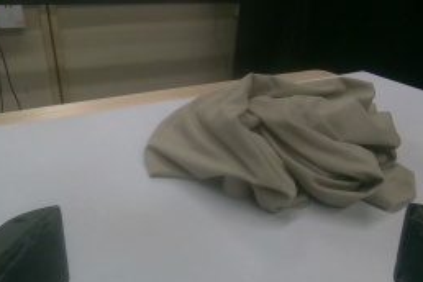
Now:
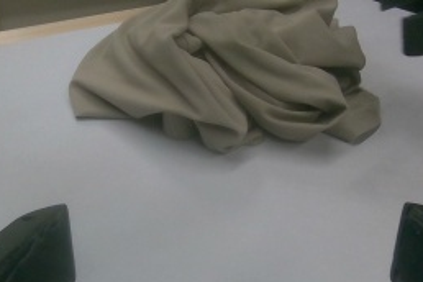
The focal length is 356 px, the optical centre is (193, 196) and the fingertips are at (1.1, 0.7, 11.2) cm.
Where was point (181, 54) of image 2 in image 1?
[243, 129]
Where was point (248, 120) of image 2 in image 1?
[296, 186]
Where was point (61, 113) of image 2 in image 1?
[136, 171]
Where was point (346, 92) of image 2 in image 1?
[383, 167]
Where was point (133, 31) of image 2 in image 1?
[201, 109]
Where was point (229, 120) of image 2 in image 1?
[281, 185]
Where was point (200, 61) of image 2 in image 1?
[258, 136]
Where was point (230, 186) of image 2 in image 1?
[280, 240]
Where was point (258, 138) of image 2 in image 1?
[304, 202]
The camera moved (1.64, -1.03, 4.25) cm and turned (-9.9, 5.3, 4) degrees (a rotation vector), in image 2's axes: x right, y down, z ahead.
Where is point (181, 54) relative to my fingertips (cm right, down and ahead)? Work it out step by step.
In image 1: (243, 129)
Lens distortion: small
With the camera's turn undone = (243, 129) rotated by (9.9, -5.3, -4) degrees = (204, 61)
Parallax in x = 204 - 181 = 23 px
Pixels from centre = 204 - 193 = 11 px
Depth = (focal length × move right - pixels from centre × move ahead) / parallax = (356 × 1.64 - 11 × 4.25) / 23 = (583.84 - 46.75) / 23 = 537.09 / 23 = 23.4 cm
Right of the camera = (x - centre x) × depth / focal length = (181 - 193) × 23.4 / 356 = -0.8 cm
Down from the camera = (y - centre y) × depth / focal length = (54 - 196) × 23.4 / 356 = -9.3 cm
From the fingertips = (right, down, depth) - fingertips = (-0.8, -9.3, 23.4) - (1.1, 0.7, 11.2) = (-1.9, -10.0, 12.2) cm
Between the fingers? no
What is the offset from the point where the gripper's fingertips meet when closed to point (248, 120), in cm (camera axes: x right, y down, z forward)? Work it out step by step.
In image 1: (296, 186)
Lens distortion: small
With the camera's turn undone = (296, 186) rotated by (9.9, -5.3, -4) degrees = (260, 118)
Parallax in x = 260 - 248 = 12 px
Pixels from centre = 260 - 193 = 67 px
Depth = (focal length × move right - pixels from centre × move ahead) / parallax = (356 × 1.64 - 67 × 4.25) / 12 = (583.84 - 284.75) / 12 = 299.09 / 12 = 24.9 cm
Right of the camera = (x - centre x) × depth / focal length = (248 - 193) × 24.9 / 356 = 3.8 cm
Down from the camera = (y - centre y) × depth / focal length = (120 - 196) × 24.9 / 356 = -5.3 cm
From the fingertips = (right, down, depth) - fingertips = (3.8, -5.3, 24.9) - (1.1, 0.7, 11.2) = (2.7, -6.0, 13.7) cm
Between the fingers? no
